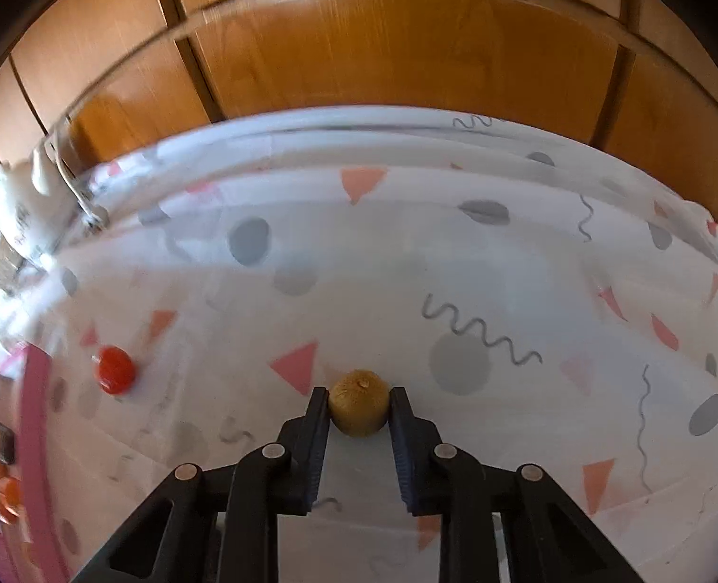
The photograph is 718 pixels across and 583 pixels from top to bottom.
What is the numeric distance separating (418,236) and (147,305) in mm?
182

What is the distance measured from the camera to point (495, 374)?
12.2 centimetres

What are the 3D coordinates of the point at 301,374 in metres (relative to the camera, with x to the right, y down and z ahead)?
(-0.027, 0.039, 0.133)

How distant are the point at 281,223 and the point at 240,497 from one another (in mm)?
145

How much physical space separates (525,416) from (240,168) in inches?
10.27

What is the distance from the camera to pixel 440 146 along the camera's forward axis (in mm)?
196

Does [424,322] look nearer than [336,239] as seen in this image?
Yes

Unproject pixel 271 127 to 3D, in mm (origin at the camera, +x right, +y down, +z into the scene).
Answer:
(-78, -151, 227)

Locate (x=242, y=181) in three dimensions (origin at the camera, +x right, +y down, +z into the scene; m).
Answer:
(-0.072, -0.070, 0.162)

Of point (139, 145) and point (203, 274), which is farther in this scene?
point (139, 145)

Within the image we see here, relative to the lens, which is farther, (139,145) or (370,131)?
(139,145)

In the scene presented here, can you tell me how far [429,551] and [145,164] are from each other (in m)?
0.438

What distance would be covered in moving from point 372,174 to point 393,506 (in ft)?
0.521

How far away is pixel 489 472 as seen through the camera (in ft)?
0.217

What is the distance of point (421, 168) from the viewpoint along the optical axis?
14.3 centimetres

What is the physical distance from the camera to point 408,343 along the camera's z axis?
135 mm

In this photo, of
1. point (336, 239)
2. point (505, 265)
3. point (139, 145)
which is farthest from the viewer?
point (139, 145)

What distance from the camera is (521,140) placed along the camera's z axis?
19.6cm

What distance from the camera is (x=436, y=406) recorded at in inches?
4.64

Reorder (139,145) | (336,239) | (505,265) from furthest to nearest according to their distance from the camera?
(139,145), (336,239), (505,265)

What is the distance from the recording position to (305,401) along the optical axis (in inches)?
4.93

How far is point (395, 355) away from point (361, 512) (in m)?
0.074

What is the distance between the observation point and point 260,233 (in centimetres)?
16.7
